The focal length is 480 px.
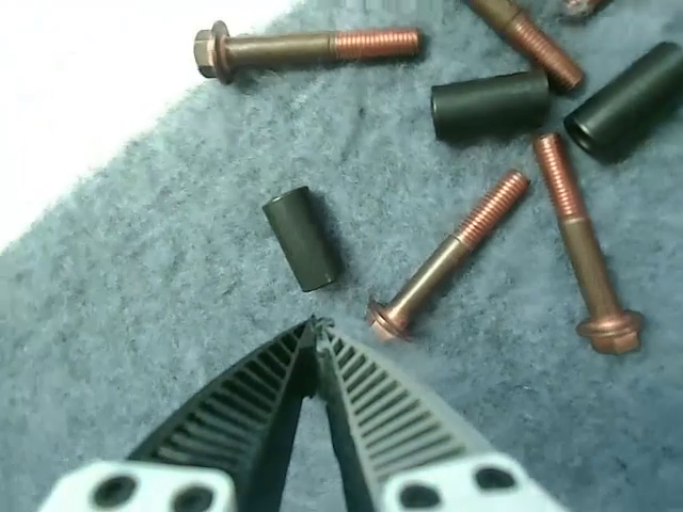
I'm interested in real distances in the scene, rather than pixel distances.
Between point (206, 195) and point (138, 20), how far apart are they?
0.223 feet

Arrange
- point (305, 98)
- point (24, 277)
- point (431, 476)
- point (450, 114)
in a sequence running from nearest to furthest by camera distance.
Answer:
point (431, 476), point (450, 114), point (305, 98), point (24, 277)

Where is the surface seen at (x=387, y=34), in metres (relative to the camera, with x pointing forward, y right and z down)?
(0.157, 0.015, -0.072)

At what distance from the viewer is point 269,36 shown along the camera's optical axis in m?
0.163

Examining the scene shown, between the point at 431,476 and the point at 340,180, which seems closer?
the point at 431,476

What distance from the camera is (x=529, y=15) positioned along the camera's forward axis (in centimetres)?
15.2

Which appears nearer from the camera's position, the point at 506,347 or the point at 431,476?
the point at 431,476

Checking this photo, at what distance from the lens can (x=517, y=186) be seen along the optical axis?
0.157 m

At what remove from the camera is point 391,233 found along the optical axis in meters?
0.173

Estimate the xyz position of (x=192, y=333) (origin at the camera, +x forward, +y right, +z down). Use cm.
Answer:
(19.4, -6.0, 3.1)

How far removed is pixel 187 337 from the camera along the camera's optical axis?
0.195 meters

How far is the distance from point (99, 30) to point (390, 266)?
0.140 metres

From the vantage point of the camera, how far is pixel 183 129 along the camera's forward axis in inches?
7.11

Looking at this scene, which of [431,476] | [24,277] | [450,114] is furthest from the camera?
[24,277]

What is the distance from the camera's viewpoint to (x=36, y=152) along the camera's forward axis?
0.193m

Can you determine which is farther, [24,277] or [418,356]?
[24,277]

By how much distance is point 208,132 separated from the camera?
0.587 ft

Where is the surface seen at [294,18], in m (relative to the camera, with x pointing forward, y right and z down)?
(0.167, -0.016, -0.082)

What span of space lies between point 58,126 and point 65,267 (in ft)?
0.185

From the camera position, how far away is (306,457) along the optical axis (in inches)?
7.67

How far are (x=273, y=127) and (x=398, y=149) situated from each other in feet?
0.151

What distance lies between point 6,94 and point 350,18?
14.0 cm

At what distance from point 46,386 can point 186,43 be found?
158 mm
